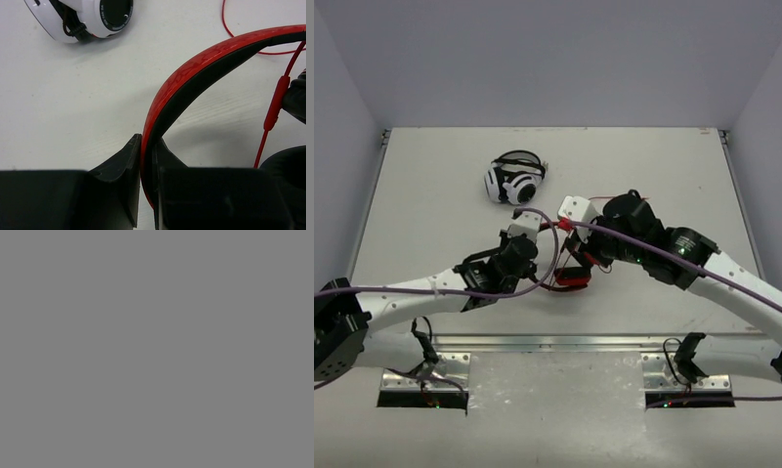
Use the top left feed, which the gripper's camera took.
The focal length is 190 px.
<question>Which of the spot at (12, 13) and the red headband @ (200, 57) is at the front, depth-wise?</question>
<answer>The red headband @ (200, 57) is the nearer one.</answer>
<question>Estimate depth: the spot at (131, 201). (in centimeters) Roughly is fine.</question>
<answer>Its depth is about 8 centimeters.</answer>
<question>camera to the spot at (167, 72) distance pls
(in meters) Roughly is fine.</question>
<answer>Roughly 0.29 meters.</answer>
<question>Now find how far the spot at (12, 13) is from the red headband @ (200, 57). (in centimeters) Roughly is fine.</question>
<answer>The distance is about 42 centimeters.</answer>
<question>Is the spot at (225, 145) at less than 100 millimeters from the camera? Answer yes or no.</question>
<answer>no</answer>
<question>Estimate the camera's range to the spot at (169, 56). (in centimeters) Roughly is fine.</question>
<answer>29 centimeters.</answer>
